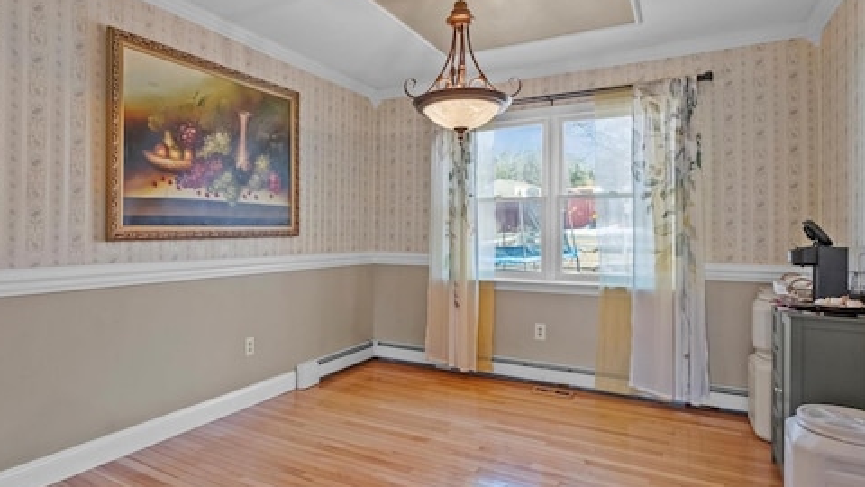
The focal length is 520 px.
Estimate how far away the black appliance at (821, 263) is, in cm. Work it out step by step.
Opposite edges: (814, 221), (814, 300)
Real span ≈ 36.7 cm
Span in pixels = 300 − 221 = 79 px
Distance from the camera = focal length × real span / span in pixels = 520 × 36.7 / 79 = 241.6 cm
